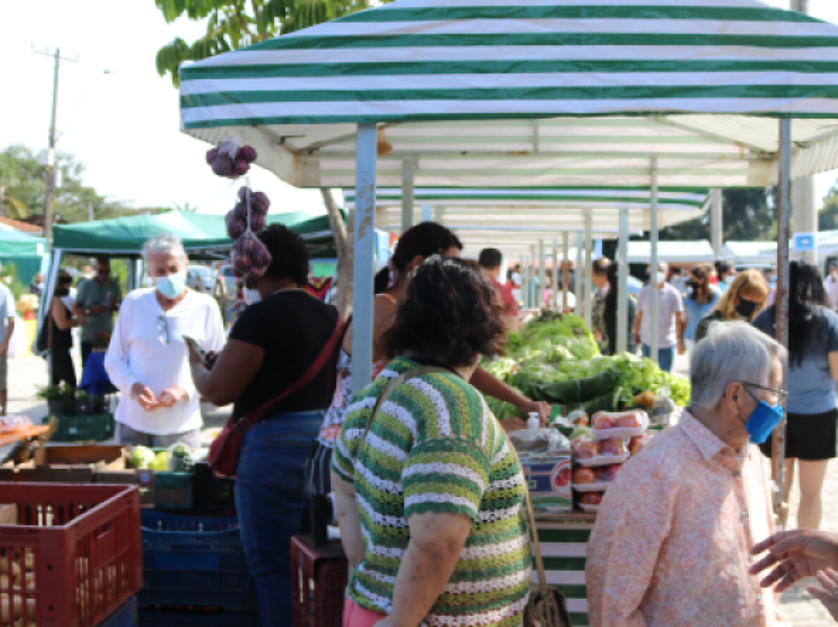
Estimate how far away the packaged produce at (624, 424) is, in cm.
338.5
